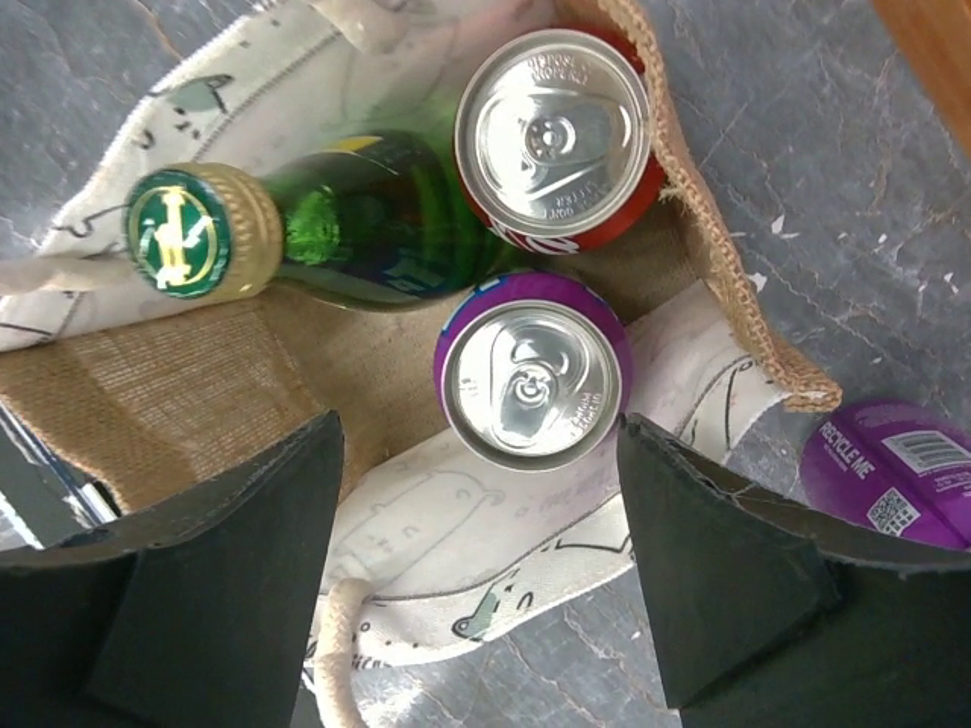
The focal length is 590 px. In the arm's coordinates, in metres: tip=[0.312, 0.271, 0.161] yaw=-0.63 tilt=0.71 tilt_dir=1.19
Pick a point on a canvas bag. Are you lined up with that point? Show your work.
Canvas bag: pixel (160, 402)
Where the gripper would land, going straight down: (500, 400)
Gap right in the picture ~ -0.124 m
Gap up in the picture ~ -0.008 m
Picture right, in the arm's axes = (cos(yaw), sin(yaw)) = (cos(-0.63), sin(-0.63)) = (0.808, -0.589)
Picture up, in the arm's axes = (-sin(yaw), cos(yaw)) = (0.589, 0.808)
Move = gap right * picture right + gap up * picture up = -0.124 * (0.808, -0.589) + (-0.008) * (0.589, 0.808) = (-0.105, 0.067) m
New position = tip + move = (0.312, 0.271) + (-0.105, 0.067) = (0.207, 0.338) m
Distance to move = sqrt((-0.105)**2 + 0.067**2) = 0.125 m
Lined up (within 0.02 m)? 0.125 >= 0.02, so no
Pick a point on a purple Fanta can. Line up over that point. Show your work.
Purple Fanta can: pixel (885, 466)
Where the gripper would land, going straight down: (500, 400)
Gap right in the picture ~ 0.128 m
Gap up in the picture ~ -0.030 m
Picture right, in the arm's axes = (cos(yaw), sin(yaw)) = (cos(-0.63), sin(-0.63)) = (0.808, -0.589)
Picture up, in the arm's axes = (-sin(yaw), cos(yaw)) = (0.589, 0.808)
Move = gap right * picture right + gap up * picture up = 0.128 * (0.808, -0.589) + (-0.030) * (0.589, 0.808) = (0.086, -0.100) m
New position = tip + move = (0.312, 0.271) + (0.086, -0.100) = (0.398, 0.171) m
Distance to move = sqrt(0.086**2 + (-0.100)**2) = 0.132 m
Already lined up (within 0.02 m)? 0.132 >= 0.02, so no
